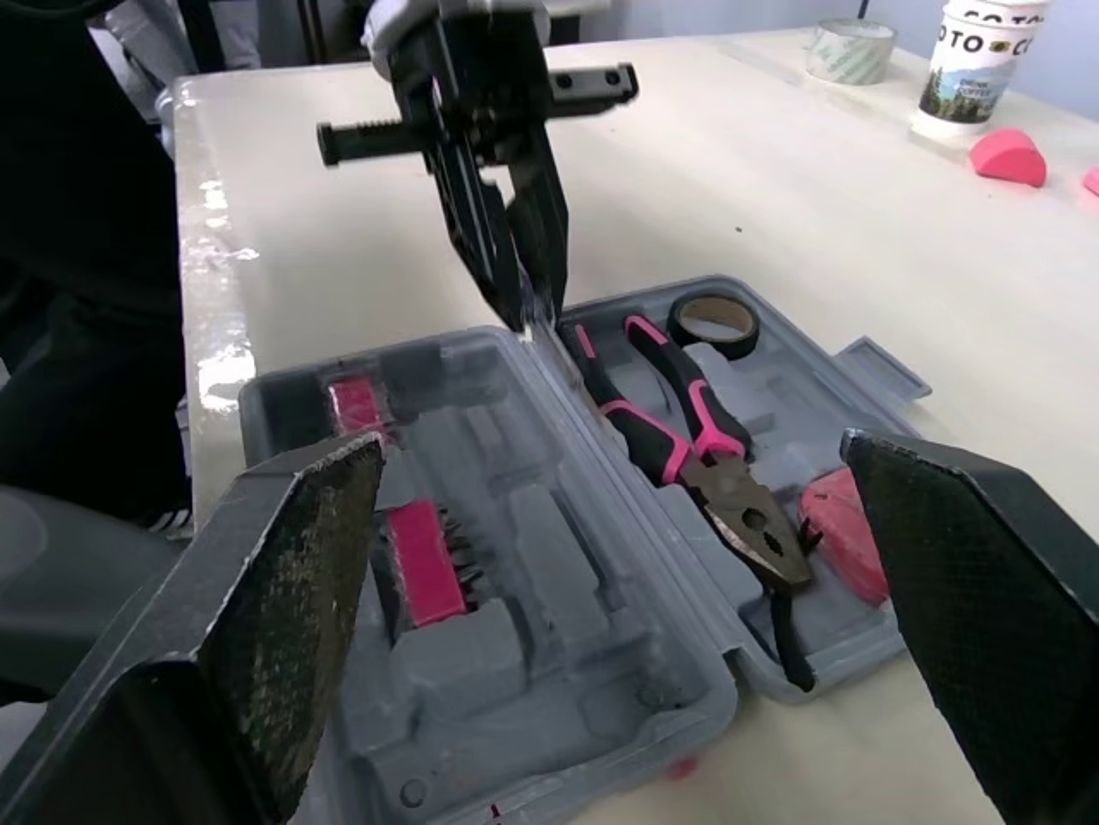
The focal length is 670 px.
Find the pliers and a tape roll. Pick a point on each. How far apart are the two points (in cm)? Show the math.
Pliers: at (742, 511), depth ~ 23.5 cm
Tape roll: at (849, 50), depth ~ 62.3 cm
Gap across the image ~ 43.2 cm
Depth gap = 62.3 - 23.5 = 38.8 cm
Distance = sqrt(gap across the image**2 + depth gap**2) = sqrt(43.2**2 + 38.8**2) = 58.1 cm
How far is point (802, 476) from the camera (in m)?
0.249
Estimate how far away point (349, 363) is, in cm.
28.6
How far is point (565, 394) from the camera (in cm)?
27.7
